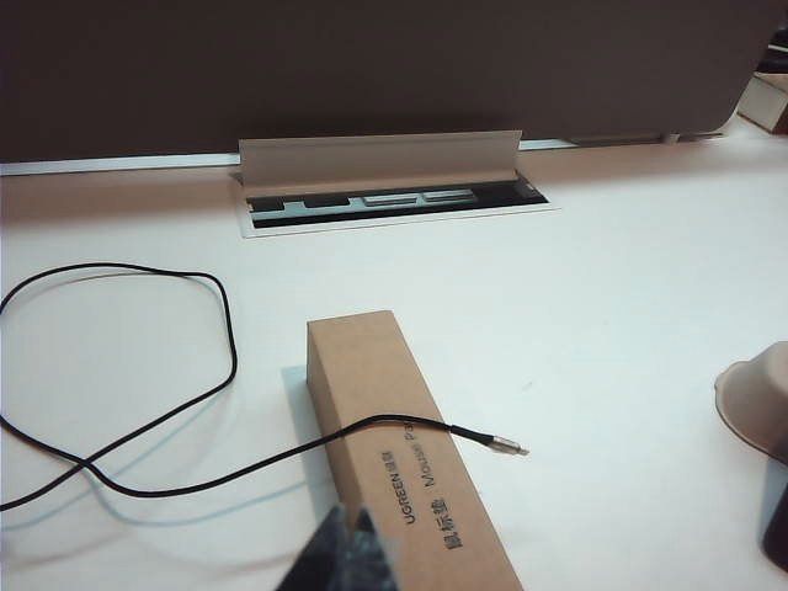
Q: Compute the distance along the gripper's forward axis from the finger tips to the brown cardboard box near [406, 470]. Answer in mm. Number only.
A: 171
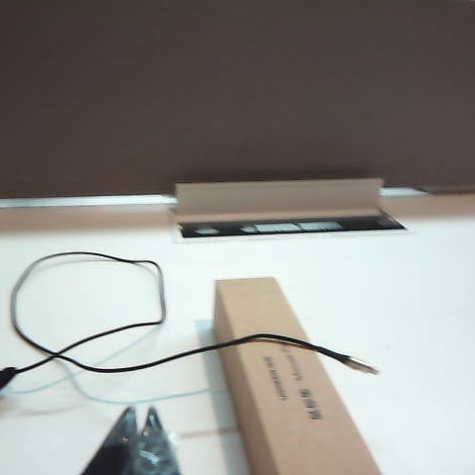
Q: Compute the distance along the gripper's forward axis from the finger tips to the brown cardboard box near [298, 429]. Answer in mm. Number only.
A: 143
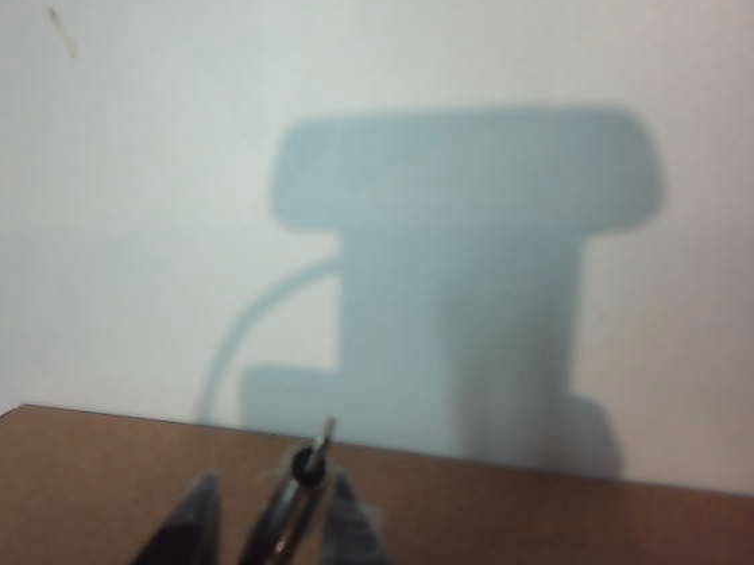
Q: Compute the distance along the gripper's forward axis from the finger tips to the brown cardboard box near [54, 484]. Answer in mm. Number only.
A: 44
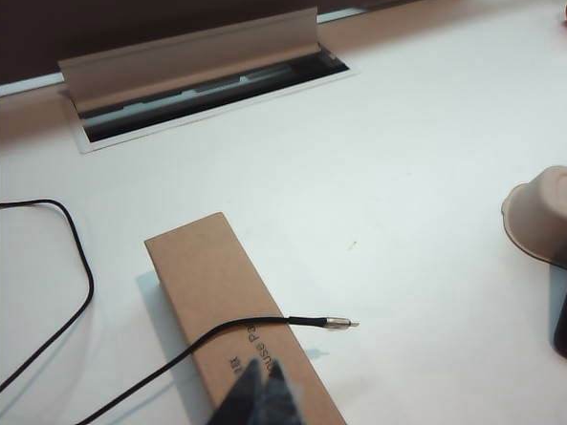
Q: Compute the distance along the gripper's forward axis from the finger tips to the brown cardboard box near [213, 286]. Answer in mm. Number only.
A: 185
